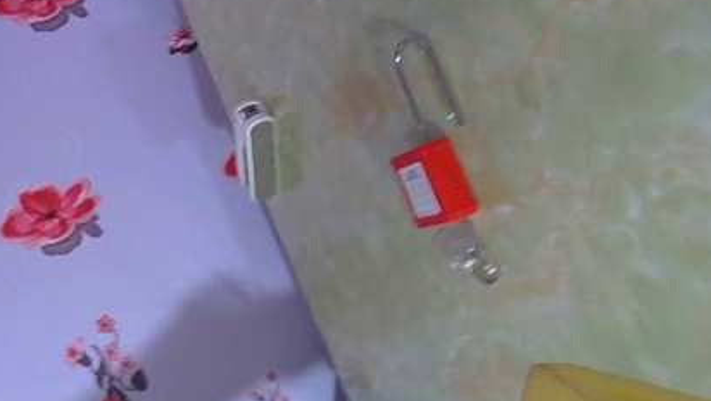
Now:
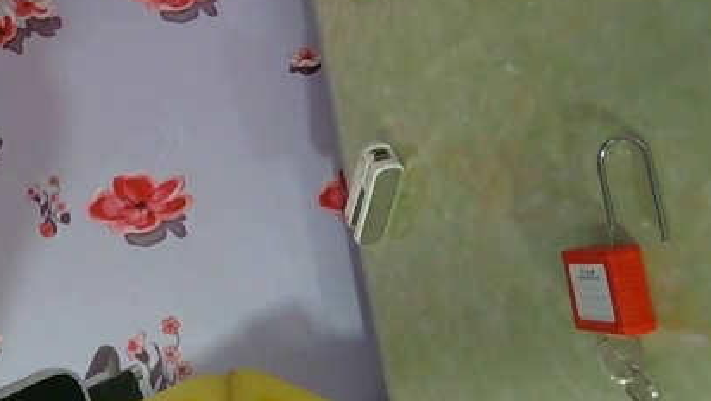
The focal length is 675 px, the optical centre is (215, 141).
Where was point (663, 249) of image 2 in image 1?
[464, 134]
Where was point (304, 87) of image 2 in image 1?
[187, 65]
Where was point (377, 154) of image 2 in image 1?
[247, 112]
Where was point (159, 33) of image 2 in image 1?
[33, 45]
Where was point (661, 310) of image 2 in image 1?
[478, 190]
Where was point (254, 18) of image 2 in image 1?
[125, 10]
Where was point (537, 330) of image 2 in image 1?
[404, 240]
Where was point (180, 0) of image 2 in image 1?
[48, 9]
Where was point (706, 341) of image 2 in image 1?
[513, 208]
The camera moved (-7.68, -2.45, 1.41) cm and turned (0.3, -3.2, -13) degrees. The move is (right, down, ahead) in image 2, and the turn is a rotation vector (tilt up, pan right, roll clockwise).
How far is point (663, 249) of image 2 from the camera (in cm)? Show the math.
In image 1: (464, 134)
Lens distortion: small
Without the rotation = (464, 134) rotated by (-0.3, 3.2, 13) degrees = (502, 199)
Parallax in x = 502 − 663 = -161 px
Pixels from centre = 502 − 215 = 287 px
Depth = (focal length × move right − pixels from centre × move ahead) ÷ parallax = (675 × (-7.68) − 287 × 1.41) ÷ (-161) = (-5184 − 404.67) ÷ (-161) = -5588.67 ÷ (-161) = 34.7 cm
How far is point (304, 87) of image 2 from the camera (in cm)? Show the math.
In image 1: (187, 65)
Lens distortion: small
Without the rotation = (187, 65) rotated by (-0.3, 3.2, 13) degrees = (242, 68)
Parallax in x = 242 − 304 = -62 px
Pixels from centre = 242 − 215 = 27 px
Depth = (focal length × move right − pixels from centre × move ahead) ÷ parallax = (675 × (-7.68) − 27 × 1.41) ÷ (-62) = (-5184 − 38.07) ÷ (-62) = -5222.07 ÷ (-62) = 84.2 cm
